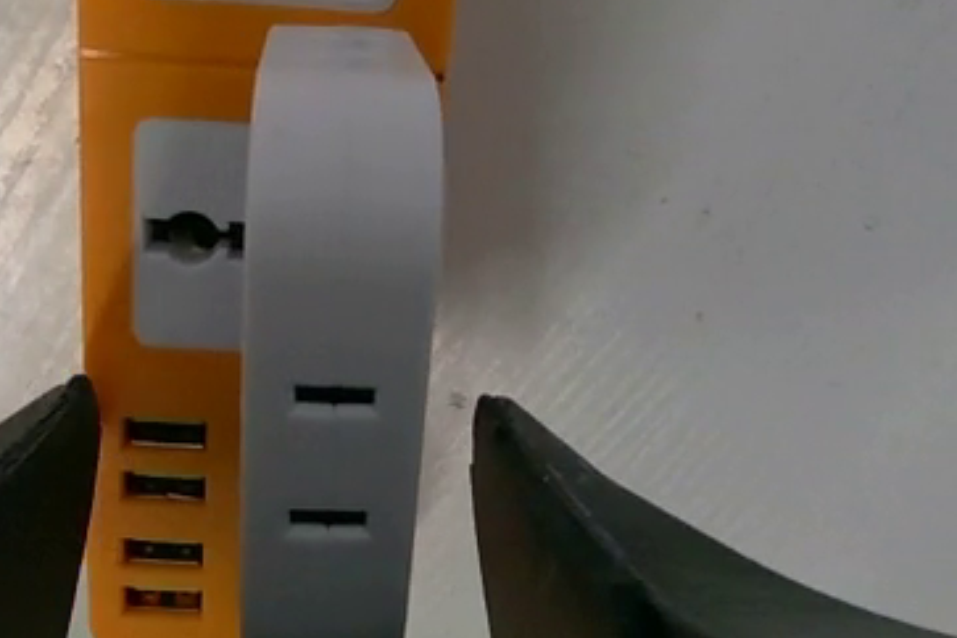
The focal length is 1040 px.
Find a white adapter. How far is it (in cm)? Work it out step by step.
Pixel: (344, 138)
Endpoints: (242, 348), (429, 353)
Size in pixels = √((429 - 242)² + (353 - 348)²) = 187 px
Actual size ≈ 1.6 cm
Depth = focal length · actual size / size in pixels = 1040 · 1.6 / 187 = 8.9 cm
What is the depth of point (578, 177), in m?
0.171
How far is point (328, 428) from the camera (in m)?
0.091
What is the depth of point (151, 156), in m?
0.140
